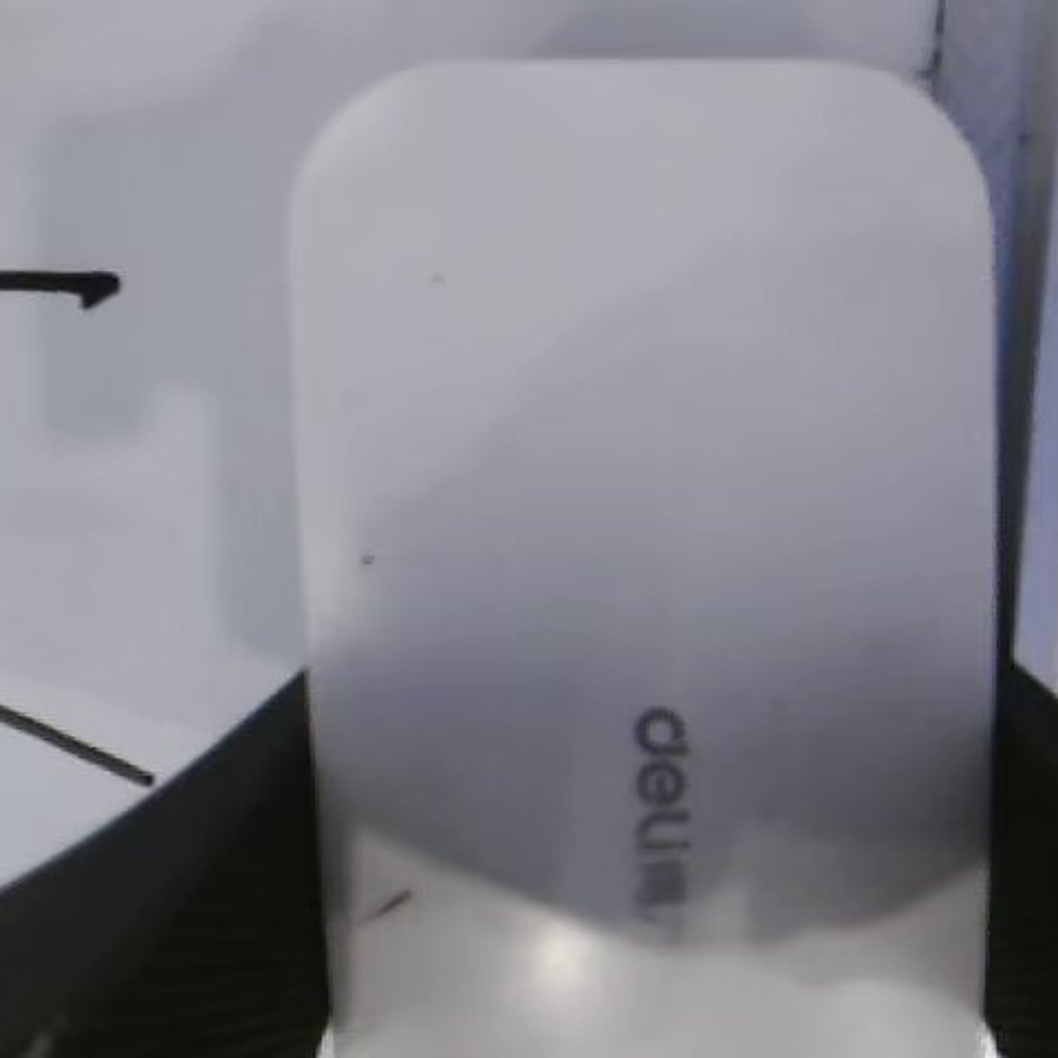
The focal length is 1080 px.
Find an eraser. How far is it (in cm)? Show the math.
Position in the image: (646, 488)
Opposite edges: (303, 558), (995, 558)
Span in pixels = 995 - 303 = 692 px
Real span ≈ 6.2 cm
Depth = focal length × real span / span in pixels = 1080 × 6.2 / 692 = 9.7 cm
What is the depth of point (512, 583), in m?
0.095
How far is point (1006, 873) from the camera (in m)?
0.097
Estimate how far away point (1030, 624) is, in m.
0.142
